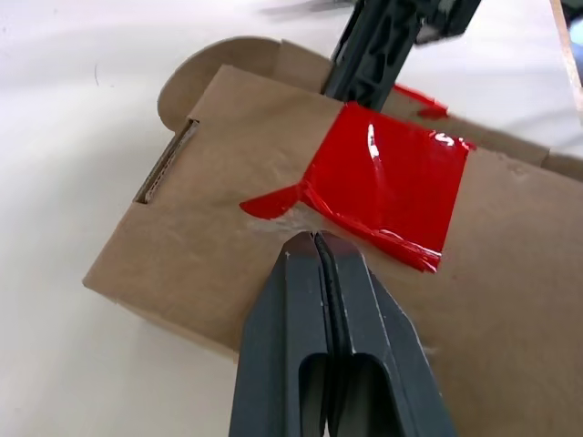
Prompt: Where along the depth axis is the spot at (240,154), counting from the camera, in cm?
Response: 11.5 centimeters.

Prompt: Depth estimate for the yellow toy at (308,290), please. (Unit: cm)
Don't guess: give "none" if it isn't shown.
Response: none

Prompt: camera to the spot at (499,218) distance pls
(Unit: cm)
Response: 10.7 centimeters.

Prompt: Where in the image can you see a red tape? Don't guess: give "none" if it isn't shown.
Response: (393,177)

